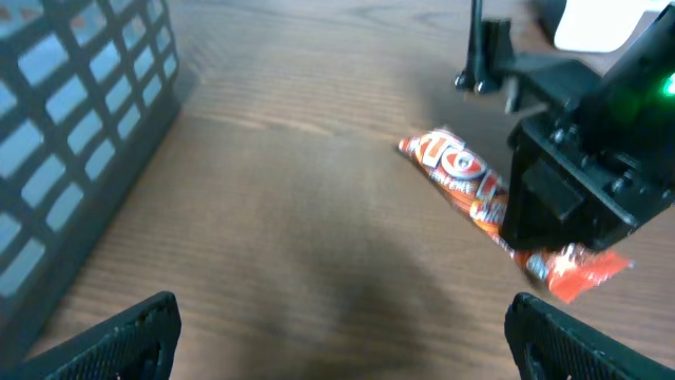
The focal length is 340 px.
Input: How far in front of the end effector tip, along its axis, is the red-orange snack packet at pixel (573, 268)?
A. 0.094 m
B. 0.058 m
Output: A
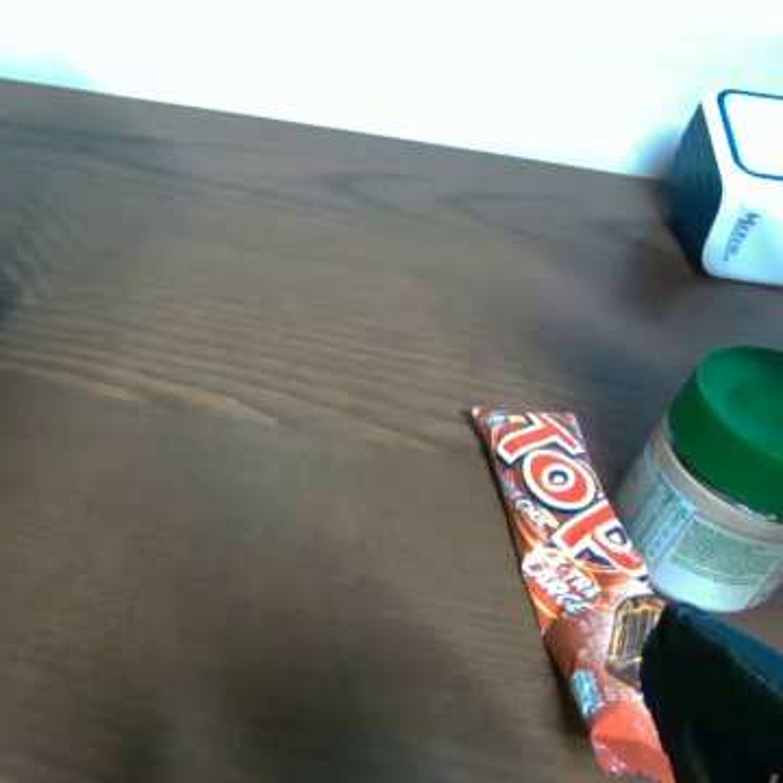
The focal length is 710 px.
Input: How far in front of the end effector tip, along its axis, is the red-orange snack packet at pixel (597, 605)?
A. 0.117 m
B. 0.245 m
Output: A
